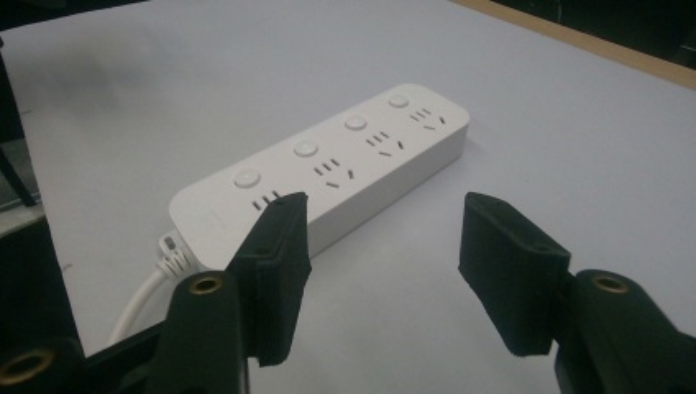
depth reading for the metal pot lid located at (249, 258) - no metal pot lid in view
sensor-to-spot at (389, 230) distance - 225 mm
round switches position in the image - (304, 148)
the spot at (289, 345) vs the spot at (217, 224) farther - the spot at (217, 224)
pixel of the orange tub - not in the image
